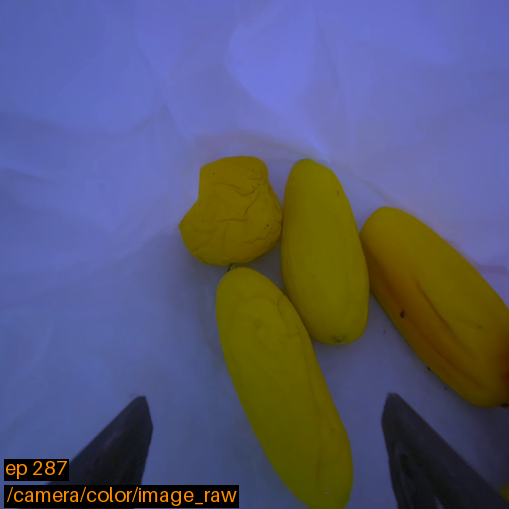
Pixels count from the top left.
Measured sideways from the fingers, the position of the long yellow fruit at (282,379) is one centimetre right.
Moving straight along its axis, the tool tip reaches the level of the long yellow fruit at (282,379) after four centimetres.
